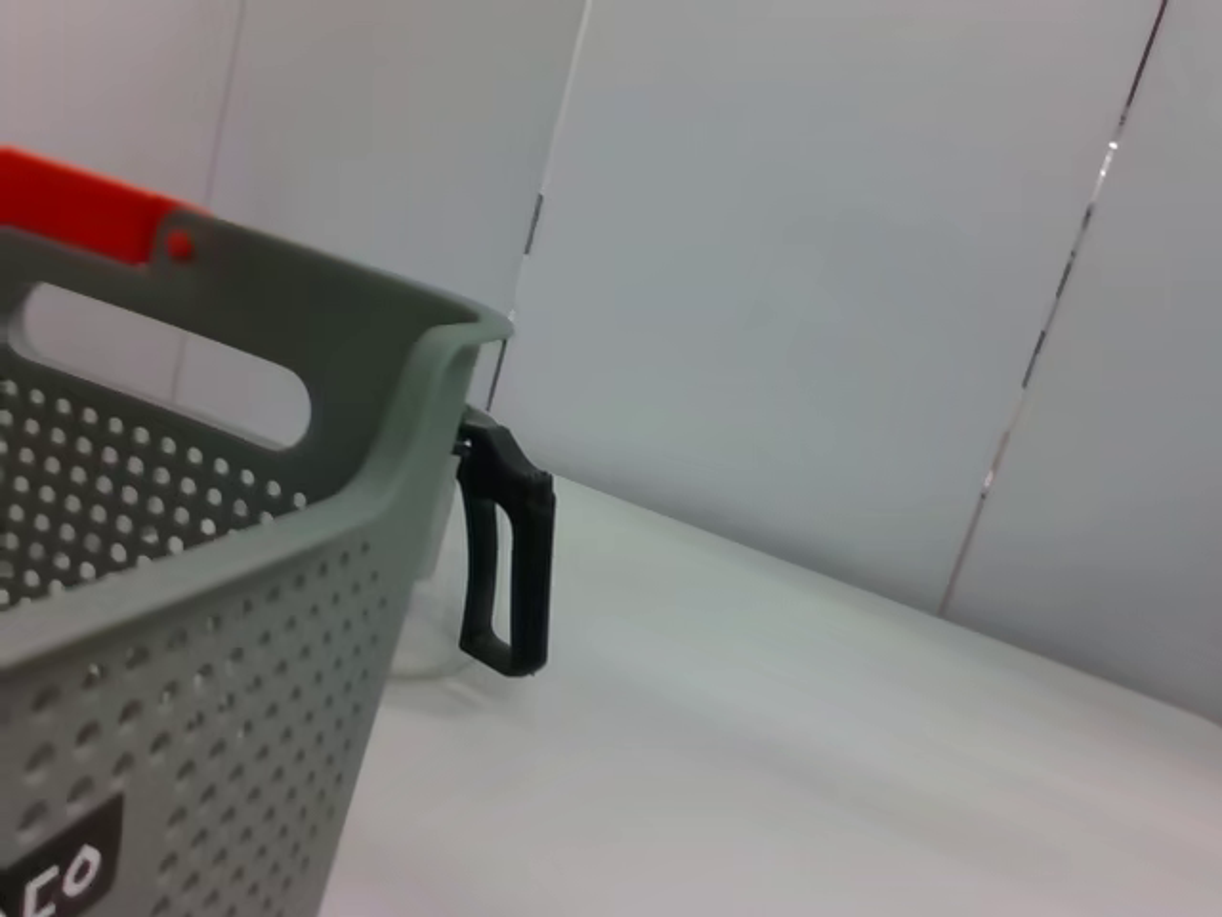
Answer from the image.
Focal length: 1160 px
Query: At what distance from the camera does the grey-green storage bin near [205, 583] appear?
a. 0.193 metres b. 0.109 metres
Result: a.
